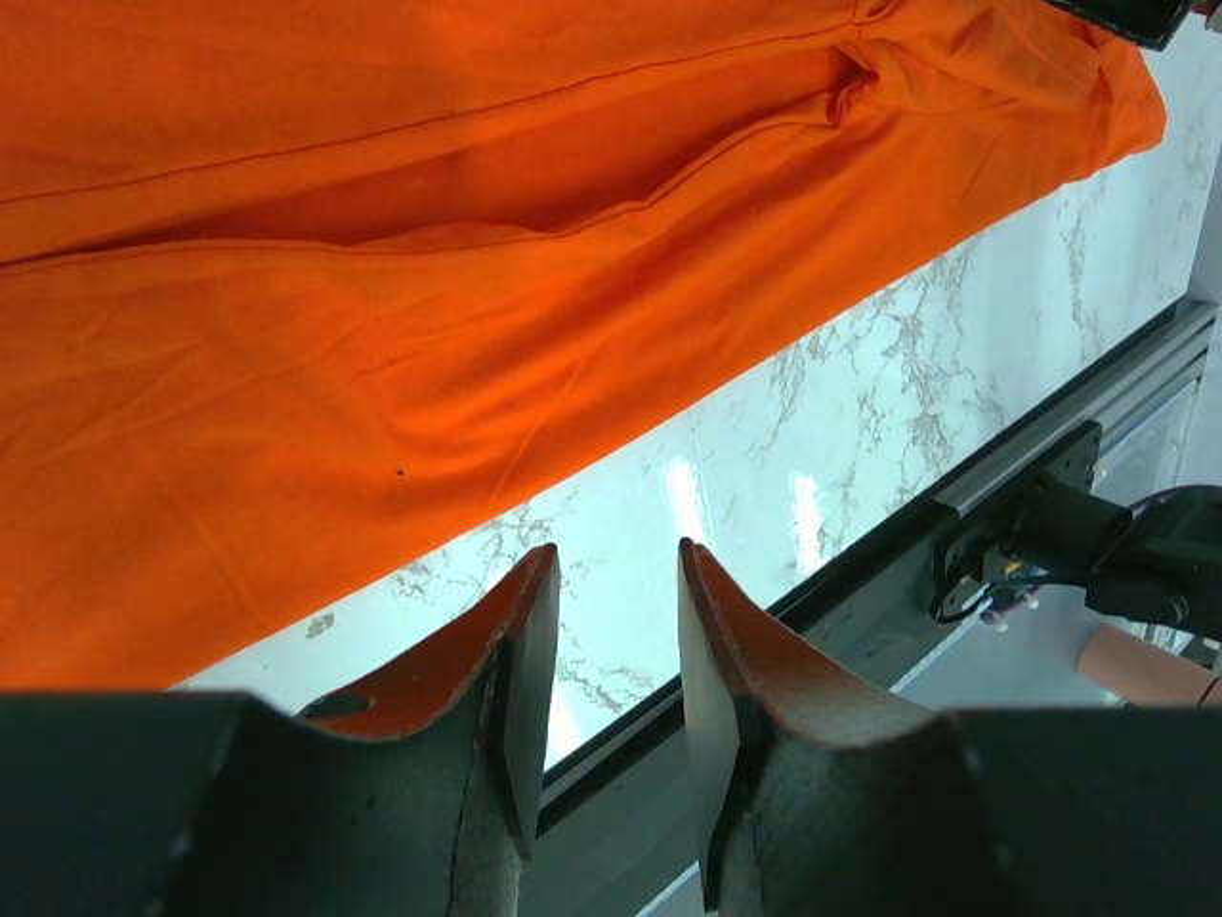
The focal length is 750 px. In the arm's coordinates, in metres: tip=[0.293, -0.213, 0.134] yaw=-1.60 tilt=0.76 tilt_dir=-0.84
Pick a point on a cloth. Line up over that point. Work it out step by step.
Cloth: pixel (358, 268)
Spot straight below the gripper: (405, 406)
Offset right in the picture ≈ -0.012 m
Offset up in the picture ≈ 0.045 m
Picture right, in the arm's axes = (cos(yaw), sin(yaw)) = (cos(-1.60), sin(-1.60)) = (-0.029, -1.000)
Picture up, in the arm's axes = (-sin(yaw), cos(yaw)) = (1.000, -0.029)
Move = offset right × picture right + offset up × picture up = -0.012 × (-0.029, -1.000) + 0.045 × (1.000, -0.029) = (0.045, 0.011) m
New position = tip + move = (0.293, -0.213) + (0.045, 0.011) = (0.338, -0.202) m
Length of the move = √(0.045² + 0.011²) = 0.046 m
Lined up before the move (within 0.02 m)? 0.046 ≥ 0.02, so no
